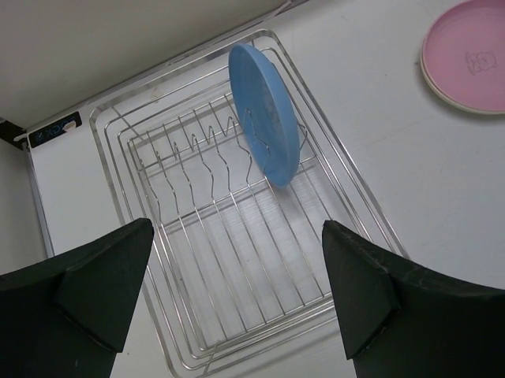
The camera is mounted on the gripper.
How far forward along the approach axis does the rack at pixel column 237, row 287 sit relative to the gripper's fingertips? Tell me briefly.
Around 10.3 cm to go.
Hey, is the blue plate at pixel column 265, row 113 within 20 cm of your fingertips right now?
no
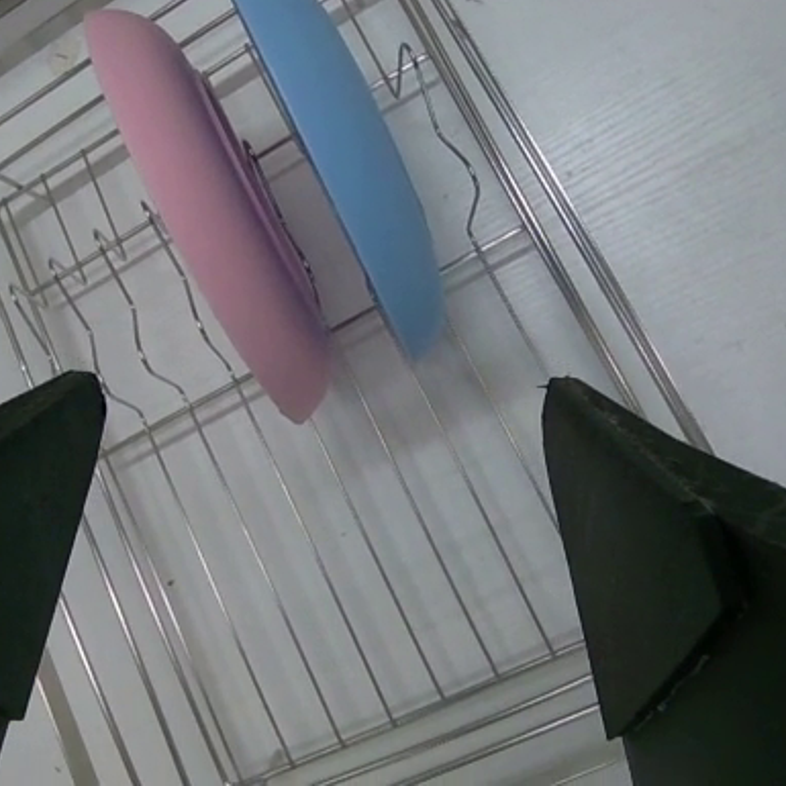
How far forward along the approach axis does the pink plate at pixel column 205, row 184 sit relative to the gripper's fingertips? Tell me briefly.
Around 12.0 cm to go.
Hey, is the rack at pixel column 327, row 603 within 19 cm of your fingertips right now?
no
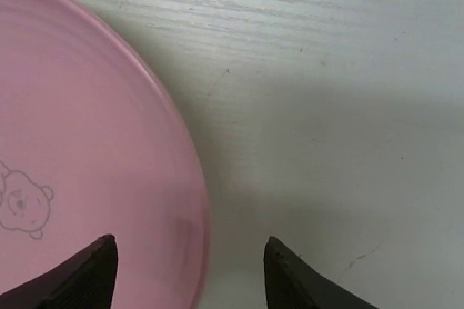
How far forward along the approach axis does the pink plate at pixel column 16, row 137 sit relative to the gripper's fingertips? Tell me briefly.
Around 7.3 cm to go.
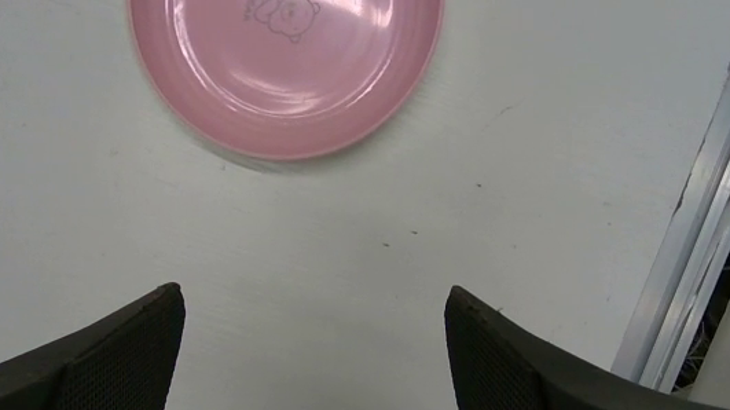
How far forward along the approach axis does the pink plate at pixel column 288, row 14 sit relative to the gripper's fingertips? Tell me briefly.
Around 26.7 cm to go.
